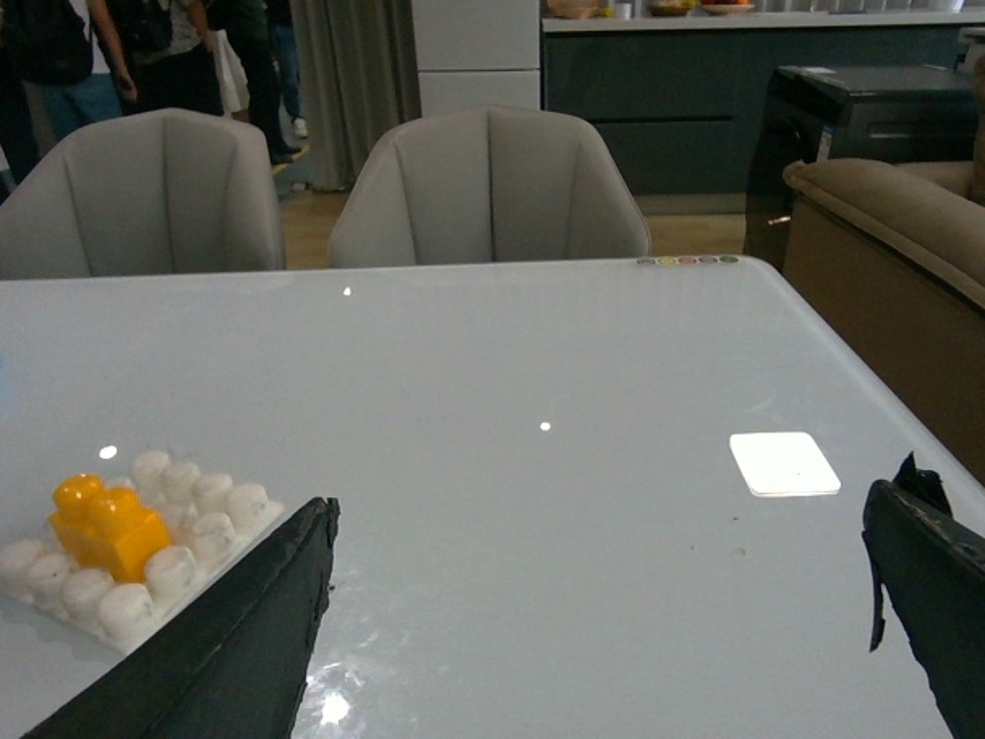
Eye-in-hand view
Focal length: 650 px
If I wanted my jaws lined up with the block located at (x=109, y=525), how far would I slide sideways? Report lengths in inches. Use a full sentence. To line the gripper up with the block located at (x=109, y=525), it needs to move 10.0 in left.
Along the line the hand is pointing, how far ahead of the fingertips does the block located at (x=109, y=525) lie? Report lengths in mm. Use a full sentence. Counting only the direction the gripper points, the block located at (x=109, y=525) is ahead of the jaw tips by 203 mm.
